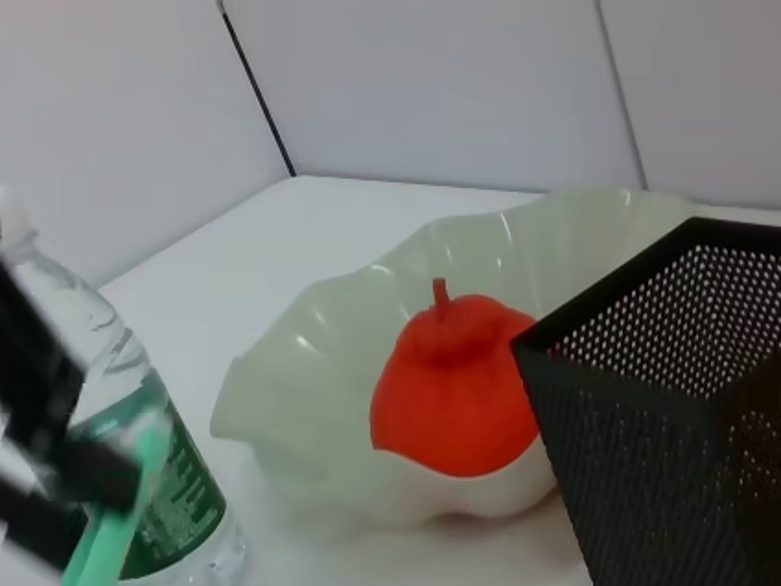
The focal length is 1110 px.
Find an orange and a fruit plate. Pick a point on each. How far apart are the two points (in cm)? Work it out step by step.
Orange: at (457, 387), depth ≈ 40.8 cm
Fruit plate: at (317, 397), depth ≈ 51.3 cm
Difference in the image plane ≈ 5.3 cm
Depth difference = 51.3 − 40.8 = 10.5 cm
Total distance = √(difference in the image plane² + depth difference²) = √(5.3² + 10.5²) = 11.8 cm
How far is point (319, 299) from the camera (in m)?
0.536
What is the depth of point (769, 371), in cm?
24.6
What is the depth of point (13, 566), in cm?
54.5
